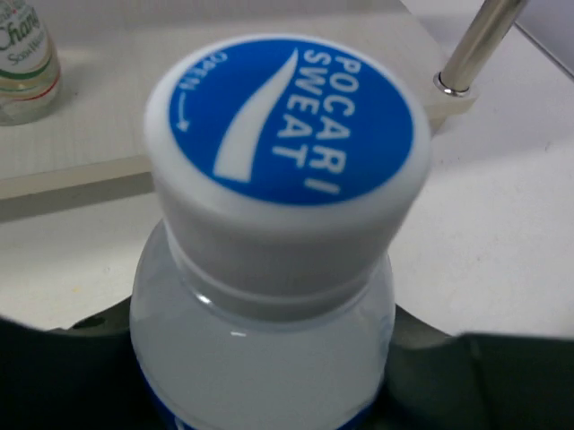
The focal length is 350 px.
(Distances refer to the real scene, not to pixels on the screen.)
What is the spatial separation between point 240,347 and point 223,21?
280 mm

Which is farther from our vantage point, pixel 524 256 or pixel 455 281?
pixel 524 256

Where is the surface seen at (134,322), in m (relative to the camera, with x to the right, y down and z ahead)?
(-0.034, 0.024, 0.078)

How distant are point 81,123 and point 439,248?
269 millimetres

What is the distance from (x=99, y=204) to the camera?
256 millimetres

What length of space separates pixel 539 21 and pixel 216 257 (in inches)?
26.79

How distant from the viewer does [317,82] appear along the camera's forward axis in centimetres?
6.7

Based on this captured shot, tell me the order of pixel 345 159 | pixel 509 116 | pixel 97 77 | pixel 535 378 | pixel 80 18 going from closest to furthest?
pixel 535 378 → pixel 345 159 → pixel 97 77 → pixel 80 18 → pixel 509 116

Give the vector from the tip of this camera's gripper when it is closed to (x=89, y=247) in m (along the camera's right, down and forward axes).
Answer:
(-0.128, 0.003, 0.089)

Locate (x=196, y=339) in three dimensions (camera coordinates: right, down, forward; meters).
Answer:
(-0.020, 0.027, 0.078)

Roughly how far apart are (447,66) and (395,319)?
0.258 m

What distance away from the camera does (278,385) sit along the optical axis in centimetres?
8.0

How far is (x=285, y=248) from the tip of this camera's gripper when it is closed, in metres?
0.094

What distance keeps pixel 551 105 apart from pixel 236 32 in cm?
36.9

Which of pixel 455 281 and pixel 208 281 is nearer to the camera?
pixel 208 281

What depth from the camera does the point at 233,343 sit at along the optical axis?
76mm

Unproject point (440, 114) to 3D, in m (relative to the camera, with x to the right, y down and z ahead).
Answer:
(0.126, -0.084, 0.283)

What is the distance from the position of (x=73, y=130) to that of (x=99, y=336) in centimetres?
18.6

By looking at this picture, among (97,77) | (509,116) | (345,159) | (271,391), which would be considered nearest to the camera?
(345,159)

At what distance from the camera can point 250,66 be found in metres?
0.068

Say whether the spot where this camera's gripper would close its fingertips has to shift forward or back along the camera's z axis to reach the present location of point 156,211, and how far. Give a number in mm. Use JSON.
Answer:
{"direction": "forward", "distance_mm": 110}

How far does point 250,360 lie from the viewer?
0.077 meters

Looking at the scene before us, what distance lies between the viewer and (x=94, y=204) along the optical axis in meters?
0.255

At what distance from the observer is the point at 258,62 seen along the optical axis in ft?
0.224

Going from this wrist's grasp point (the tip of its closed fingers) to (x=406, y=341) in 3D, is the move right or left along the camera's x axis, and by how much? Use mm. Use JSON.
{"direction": "right", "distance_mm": 28}

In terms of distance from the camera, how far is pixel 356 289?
0.073 meters

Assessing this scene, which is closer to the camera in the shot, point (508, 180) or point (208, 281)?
point (208, 281)
